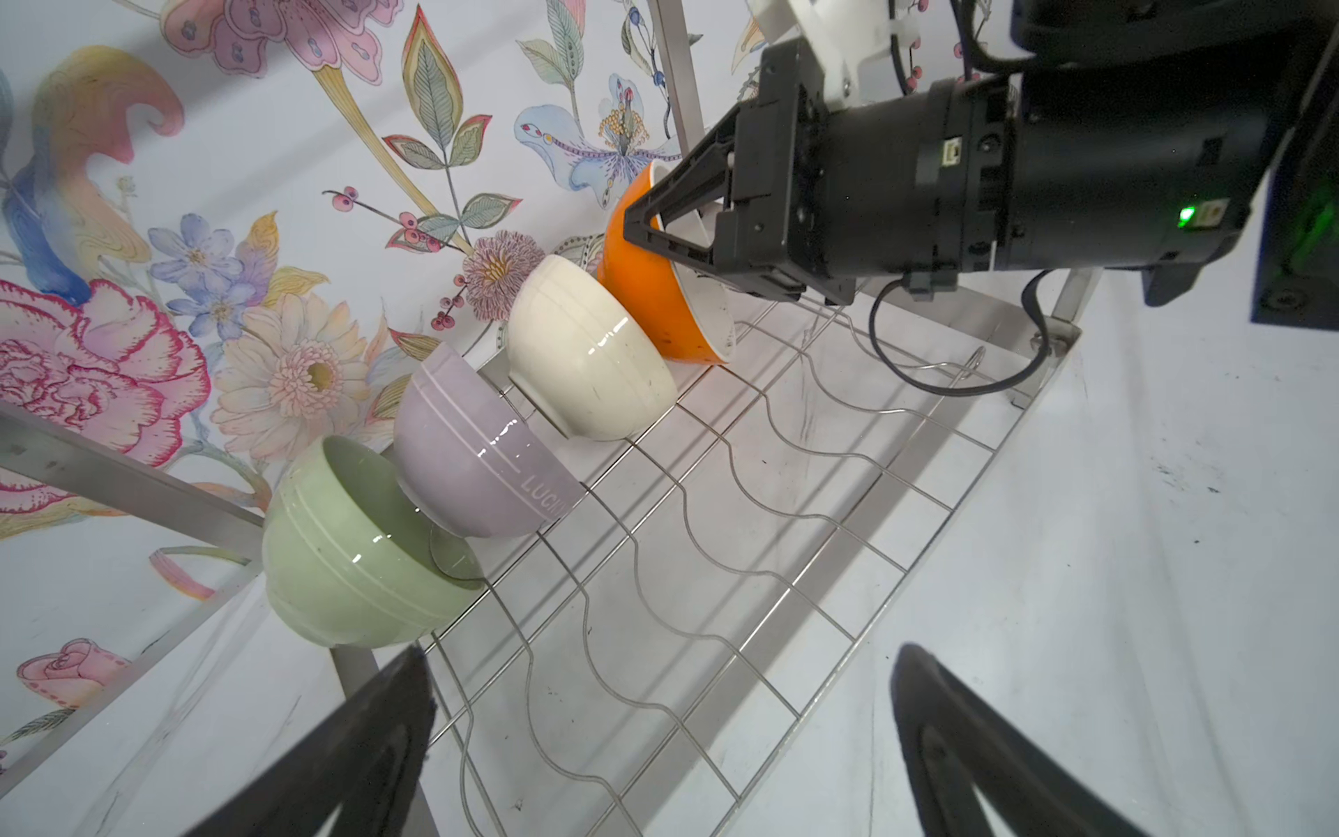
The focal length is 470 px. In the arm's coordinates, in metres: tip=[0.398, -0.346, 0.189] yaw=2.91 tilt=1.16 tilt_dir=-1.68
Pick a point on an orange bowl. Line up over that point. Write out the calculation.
Orange bowl: pixel (676, 303)
Going straight down, the gripper lands at: (758, 753)
Error right in the image ~ -0.006 m
Error up in the image ~ 0.178 m
Image right, in the arm's axes = (cos(yaw), sin(yaw)) = (cos(2.91), sin(2.91)) = (-0.973, 0.230)
Image up, in the arm's axes = (-sin(yaw), cos(yaw)) = (-0.230, -0.973)
Move = error right * image right + error up * image up = -0.006 * (-0.973, 0.230) + 0.178 * (-0.230, -0.973) = (-0.035, -0.175) m
Goal = tip + move = (0.398, -0.346) + (-0.035, -0.175) = (0.363, -0.521) m
Distance to move = sqrt((-0.035)**2 + (-0.175)**2) = 0.178 m
Already lined up (within 0.02 m)? 0.178 >= 0.02, so no
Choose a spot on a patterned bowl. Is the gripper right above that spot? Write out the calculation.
Patterned bowl: pixel (356, 553)
Going straight down, the gripper lands at: (758, 753)
Error right in the image ~ -0.151 m
Error up in the image ~ 0.063 m
Image right, in the arm's axes = (cos(yaw), sin(yaw)) = (cos(2.91), sin(2.91)) = (-0.973, 0.230)
Image up, in the arm's axes = (-sin(yaw), cos(yaw)) = (-0.230, -0.973)
Move = error right * image right + error up * image up = -0.151 * (-0.973, 0.230) + 0.063 * (-0.230, -0.973) = (0.132, -0.096) m
Goal = tip + move = (0.398, -0.346) + (0.132, -0.096) = (0.530, -0.442) m
Distance to move = sqrt(0.132**2 + (-0.096)**2) = 0.163 m
Lined up (within 0.02 m)? 0.163 >= 0.02, so no
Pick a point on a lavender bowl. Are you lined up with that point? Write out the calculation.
Lavender bowl: pixel (485, 480)
Going straight down, the gripper lands at: (758, 753)
Error right in the image ~ -0.104 m
Error up in the image ~ 0.096 m
Image right, in the arm's axes = (cos(yaw), sin(yaw)) = (cos(2.91), sin(2.91)) = (-0.973, 0.230)
Image up, in the arm's axes = (-sin(yaw), cos(yaw)) = (-0.230, -0.973)
Move = error right * image right + error up * image up = -0.104 * (-0.973, 0.230) + 0.096 * (-0.230, -0.973) = (0.079, -0.117) m
Goal = tip + move = (0.398, -0.346) + (0.079, -0.117) = (0.477, -0.463) m
Distance to move = sqrt(0.079**2 + (-0.117)**2) = 0.141 m
Lined up (within 0.02 m)? 0.141 >= 0.02, so no
